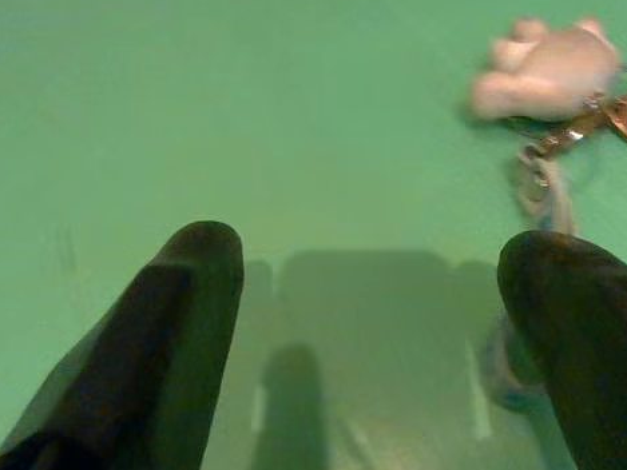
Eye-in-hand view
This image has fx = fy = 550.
Query: Identify whichever of the surface at (x=230, y=333) and the small white plush charm at (x=548, y=68) lies farther from the camera. Format: JSON
Result: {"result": "small white plush charm at (x=548, y=68)"}
Query: So how far away from us is the surface at (x=524, y=434) in this picture? (Unit: m) Format: JSON
Result: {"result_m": 0.118}
Query: The surface at (x=522, y=210) vs the surface at (x=203, y=35): is the first one farther from the camera? Format: JSON
Result: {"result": false}
